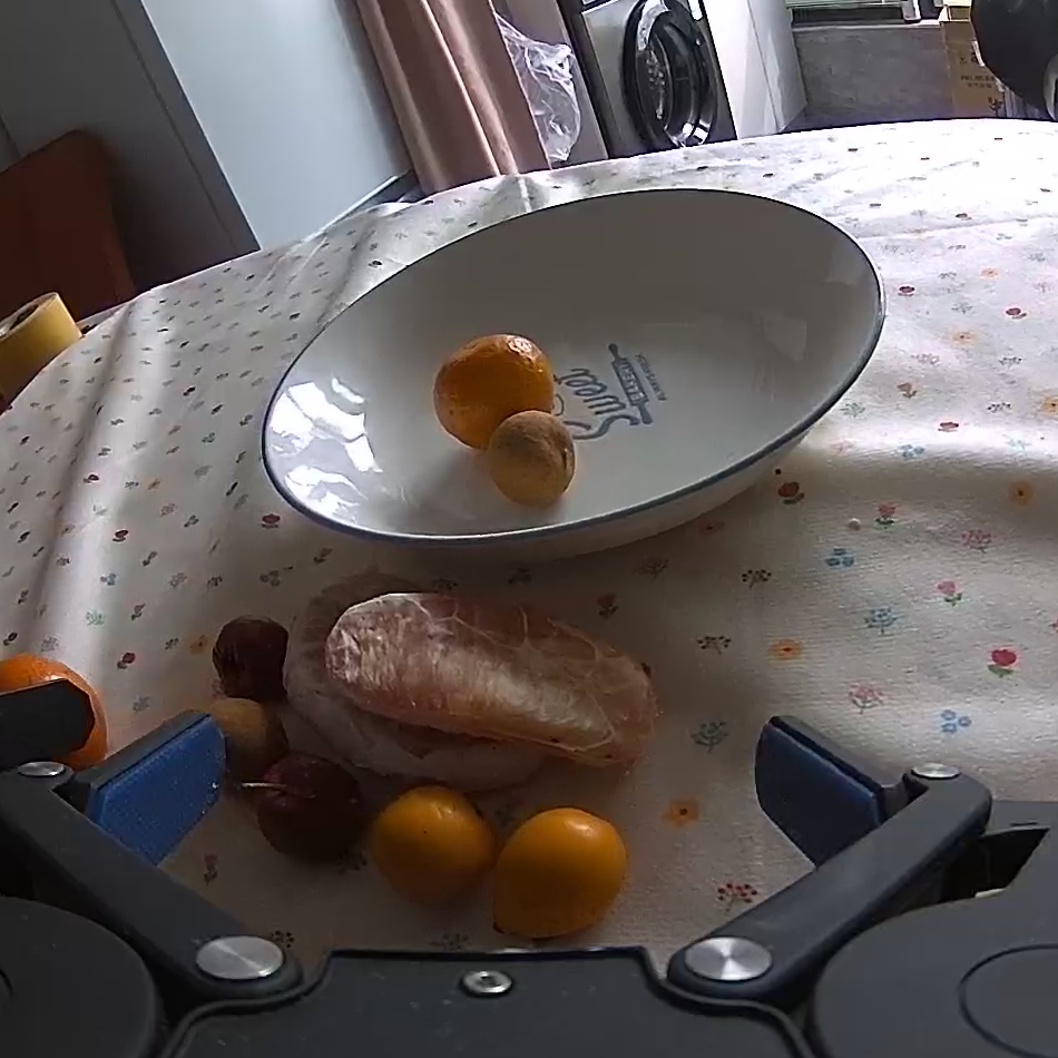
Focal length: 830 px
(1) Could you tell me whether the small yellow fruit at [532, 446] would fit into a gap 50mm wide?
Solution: yes
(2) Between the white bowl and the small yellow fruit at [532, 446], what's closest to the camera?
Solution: small yellow fruit
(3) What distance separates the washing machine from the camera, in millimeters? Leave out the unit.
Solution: 1540
